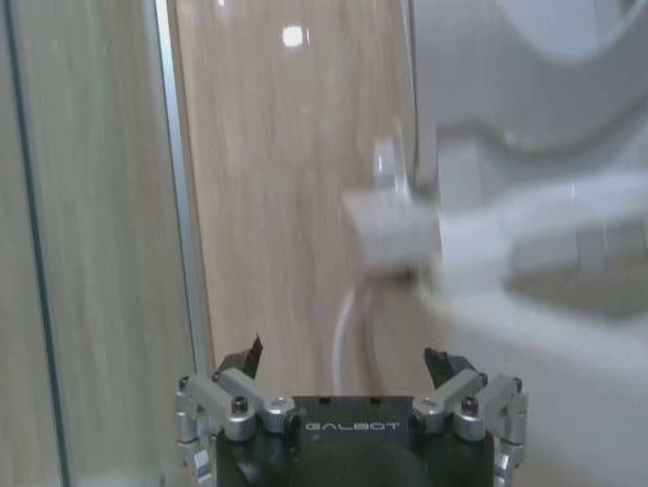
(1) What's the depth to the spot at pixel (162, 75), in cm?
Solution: 71.2 cm
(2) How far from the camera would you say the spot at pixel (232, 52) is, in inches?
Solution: 29.4 in
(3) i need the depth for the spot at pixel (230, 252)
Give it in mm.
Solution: 737 mm
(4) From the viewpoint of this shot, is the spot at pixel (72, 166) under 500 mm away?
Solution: no
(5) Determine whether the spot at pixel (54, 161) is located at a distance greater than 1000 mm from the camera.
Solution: no
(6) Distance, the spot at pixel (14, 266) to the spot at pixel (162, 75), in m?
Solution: 0.430 m
